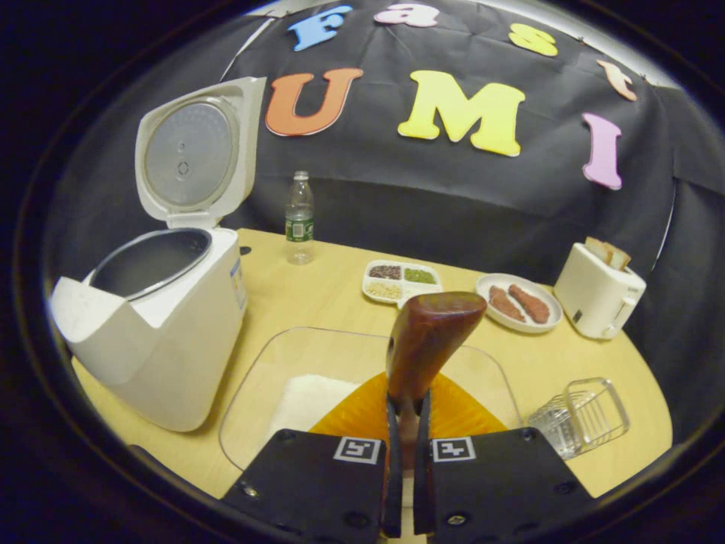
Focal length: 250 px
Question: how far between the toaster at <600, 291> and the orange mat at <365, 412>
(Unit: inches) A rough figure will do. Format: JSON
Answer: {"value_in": 20}

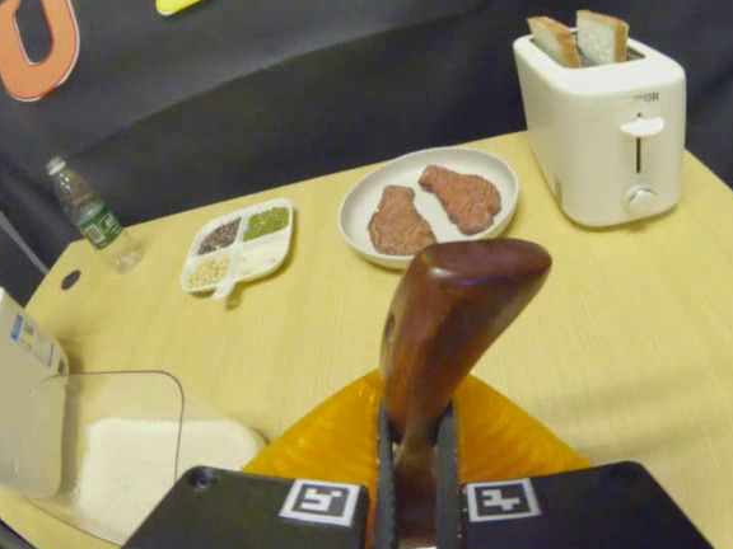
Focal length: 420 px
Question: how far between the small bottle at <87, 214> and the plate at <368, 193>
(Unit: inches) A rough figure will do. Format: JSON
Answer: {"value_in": 17}

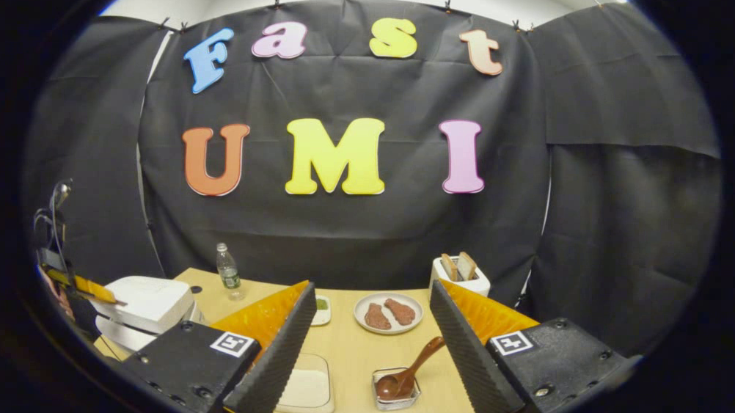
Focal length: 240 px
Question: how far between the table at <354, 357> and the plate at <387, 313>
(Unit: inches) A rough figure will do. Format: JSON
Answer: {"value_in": 8}

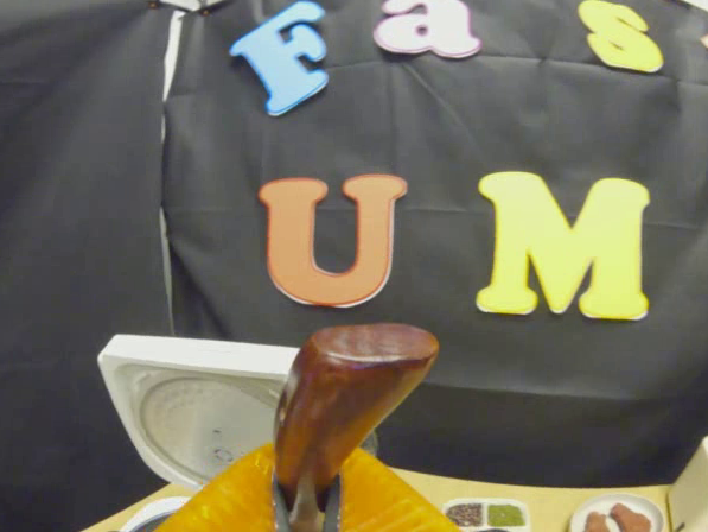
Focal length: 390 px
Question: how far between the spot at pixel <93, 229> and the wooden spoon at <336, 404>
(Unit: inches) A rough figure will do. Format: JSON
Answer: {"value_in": 36}

